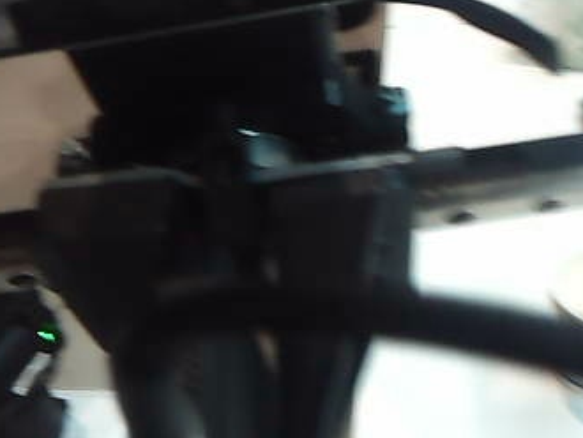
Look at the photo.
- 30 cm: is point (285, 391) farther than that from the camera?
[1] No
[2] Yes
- [1] No
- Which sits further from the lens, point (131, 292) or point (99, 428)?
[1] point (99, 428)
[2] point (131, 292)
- [1] point (99, 428)
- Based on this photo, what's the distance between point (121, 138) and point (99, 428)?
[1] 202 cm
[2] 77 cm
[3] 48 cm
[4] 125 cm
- [3] 48 cm
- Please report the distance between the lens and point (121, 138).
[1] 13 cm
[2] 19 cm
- [2] 19 cm
